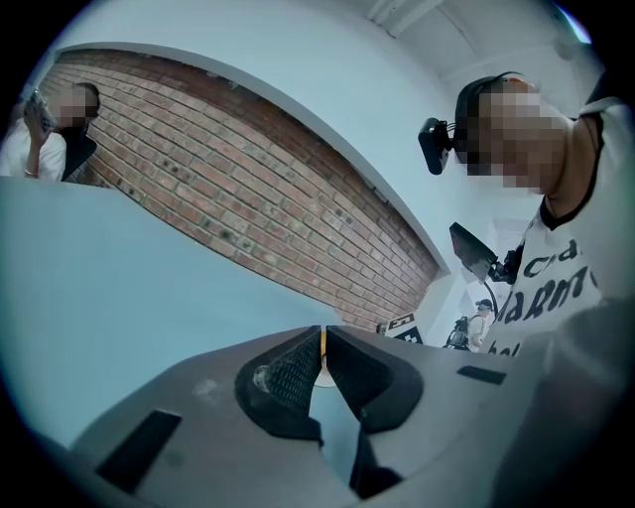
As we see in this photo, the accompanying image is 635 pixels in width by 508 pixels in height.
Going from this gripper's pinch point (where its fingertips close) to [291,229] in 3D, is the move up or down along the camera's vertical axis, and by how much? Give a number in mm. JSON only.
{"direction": "up", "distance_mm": 160}

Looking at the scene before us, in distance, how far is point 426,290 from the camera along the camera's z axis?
1191 mm

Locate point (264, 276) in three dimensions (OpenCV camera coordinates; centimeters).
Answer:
(-25.6, 10.4, 65.1)

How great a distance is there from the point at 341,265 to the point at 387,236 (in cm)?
35.4

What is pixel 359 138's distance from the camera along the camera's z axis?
1.794 ft

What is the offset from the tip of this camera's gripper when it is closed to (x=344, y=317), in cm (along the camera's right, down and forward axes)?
(13.9, 34.5, 76.5)

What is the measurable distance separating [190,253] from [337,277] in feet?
2.181

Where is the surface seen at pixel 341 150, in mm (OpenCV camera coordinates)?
(95, -470, 600)

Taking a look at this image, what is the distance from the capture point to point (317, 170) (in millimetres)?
648

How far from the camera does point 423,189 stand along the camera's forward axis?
747 mm

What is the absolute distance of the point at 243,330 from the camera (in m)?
0.276

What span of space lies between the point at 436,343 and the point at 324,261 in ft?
4.649

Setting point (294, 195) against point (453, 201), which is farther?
point (453, 201)

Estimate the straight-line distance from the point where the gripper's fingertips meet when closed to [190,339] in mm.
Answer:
237

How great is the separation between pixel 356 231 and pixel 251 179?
1.863ft

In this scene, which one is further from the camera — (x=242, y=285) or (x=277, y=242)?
(x=277, y=242)

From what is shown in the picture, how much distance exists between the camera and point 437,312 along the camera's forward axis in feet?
3.423

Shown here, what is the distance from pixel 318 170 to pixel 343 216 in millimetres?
257

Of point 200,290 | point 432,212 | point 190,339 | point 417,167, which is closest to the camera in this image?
point 190,339

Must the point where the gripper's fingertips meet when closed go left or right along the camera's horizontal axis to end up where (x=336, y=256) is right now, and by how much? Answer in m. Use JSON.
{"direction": "right", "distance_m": 0.075}

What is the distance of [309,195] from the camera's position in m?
0.658

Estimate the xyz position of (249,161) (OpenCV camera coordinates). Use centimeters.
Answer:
(-29.7, -38.6, 53.4)

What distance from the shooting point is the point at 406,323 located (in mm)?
229

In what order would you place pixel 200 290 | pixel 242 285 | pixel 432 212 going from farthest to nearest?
pixel 432 212, pixel 242 285, pixel 200 290

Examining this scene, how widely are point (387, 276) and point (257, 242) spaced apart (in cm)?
81.2

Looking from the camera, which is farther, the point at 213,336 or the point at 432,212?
the point at 432,212

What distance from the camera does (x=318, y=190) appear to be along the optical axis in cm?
67.0
